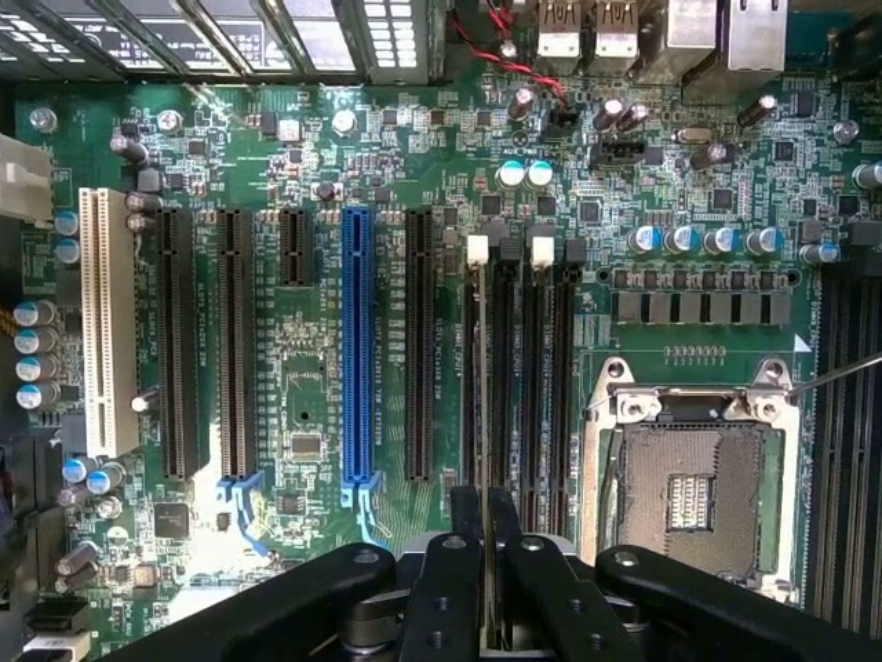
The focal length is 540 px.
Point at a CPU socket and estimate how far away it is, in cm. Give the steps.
Location: (703, 482)
Endpoints: (584, 477), (799, 480)
Span in the image = √((799 - 584)² + (480 - 477)²) = 215 px
Actual span ≈ 7.7 cm
Depth = focal length × actual span / span in the image = 540 × 7.7 / 215 = 19.3 cm
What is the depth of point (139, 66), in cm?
17.1
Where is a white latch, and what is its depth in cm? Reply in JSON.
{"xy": [478, 248], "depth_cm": 16.6}
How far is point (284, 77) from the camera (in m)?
0.178
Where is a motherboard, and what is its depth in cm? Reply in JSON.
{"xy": [319, 415], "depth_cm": 18.8}
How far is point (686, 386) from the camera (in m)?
0.186
